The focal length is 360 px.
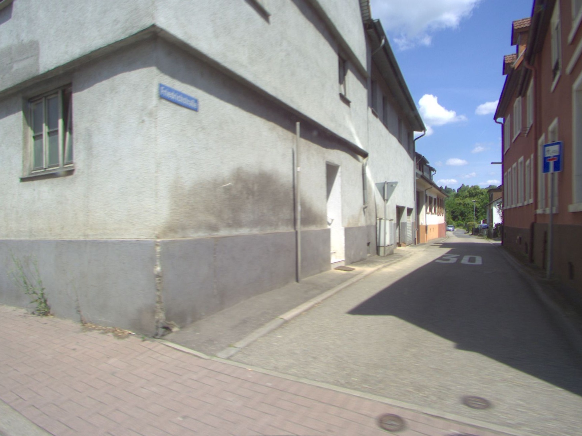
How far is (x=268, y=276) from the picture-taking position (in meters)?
5.99

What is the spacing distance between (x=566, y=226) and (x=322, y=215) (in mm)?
4955

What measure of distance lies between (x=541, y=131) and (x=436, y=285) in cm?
765

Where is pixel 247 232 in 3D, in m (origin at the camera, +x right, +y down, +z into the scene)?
(-0.69, 0.23, 5.58)

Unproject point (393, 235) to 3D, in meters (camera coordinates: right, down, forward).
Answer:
(3.95, 0.68, 13.96)

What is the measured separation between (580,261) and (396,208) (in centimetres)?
1056

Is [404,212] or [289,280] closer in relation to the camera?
[289,280]

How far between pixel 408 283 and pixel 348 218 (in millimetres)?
2965

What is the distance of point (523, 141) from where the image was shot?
16.2 m

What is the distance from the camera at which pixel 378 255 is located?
13.0 meters

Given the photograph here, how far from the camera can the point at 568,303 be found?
5710 mm

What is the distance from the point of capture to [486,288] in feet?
23.0

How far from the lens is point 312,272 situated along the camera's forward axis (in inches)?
299

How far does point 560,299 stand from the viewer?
591cm

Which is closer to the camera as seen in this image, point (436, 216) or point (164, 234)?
point (164, 234)

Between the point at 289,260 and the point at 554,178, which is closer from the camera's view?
the point at 289,260

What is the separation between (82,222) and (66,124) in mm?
1562

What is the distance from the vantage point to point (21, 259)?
207 inches

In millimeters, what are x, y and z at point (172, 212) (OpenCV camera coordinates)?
(-1391, -65, 4154)

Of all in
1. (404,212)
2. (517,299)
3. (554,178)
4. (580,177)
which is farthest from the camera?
(404,212)

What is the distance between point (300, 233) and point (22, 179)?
15.4 feet

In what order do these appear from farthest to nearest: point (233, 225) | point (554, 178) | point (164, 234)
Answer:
1. point (554, 178)
2. point (233, 225)
3. point (164, 234)

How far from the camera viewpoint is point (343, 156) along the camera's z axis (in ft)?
32.0
